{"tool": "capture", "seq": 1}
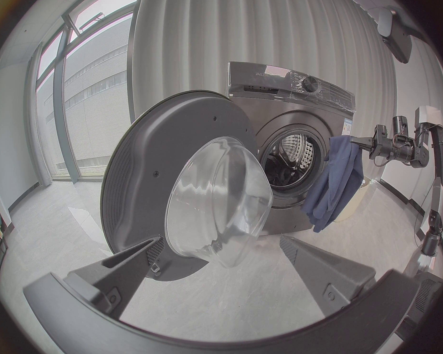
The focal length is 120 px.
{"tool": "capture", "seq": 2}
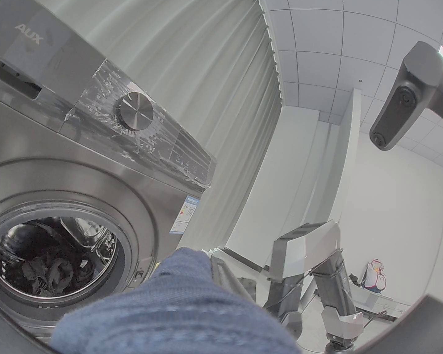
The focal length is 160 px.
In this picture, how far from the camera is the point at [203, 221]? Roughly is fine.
169cm
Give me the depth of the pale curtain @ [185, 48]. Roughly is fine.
80cm
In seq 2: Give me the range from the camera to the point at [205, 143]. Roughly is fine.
128cm
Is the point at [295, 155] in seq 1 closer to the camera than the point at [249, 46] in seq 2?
Yes
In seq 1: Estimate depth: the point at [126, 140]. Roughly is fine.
12cm
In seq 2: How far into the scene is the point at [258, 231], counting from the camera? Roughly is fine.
249cm
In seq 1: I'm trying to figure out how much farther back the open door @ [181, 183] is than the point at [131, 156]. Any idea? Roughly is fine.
6cm
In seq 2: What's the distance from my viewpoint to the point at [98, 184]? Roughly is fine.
21cm
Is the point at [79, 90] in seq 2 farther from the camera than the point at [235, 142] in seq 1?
No
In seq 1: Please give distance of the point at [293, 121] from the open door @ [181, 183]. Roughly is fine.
45cm
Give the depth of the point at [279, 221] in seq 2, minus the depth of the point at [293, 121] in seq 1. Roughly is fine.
206cm
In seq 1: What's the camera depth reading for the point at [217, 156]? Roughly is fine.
22cm
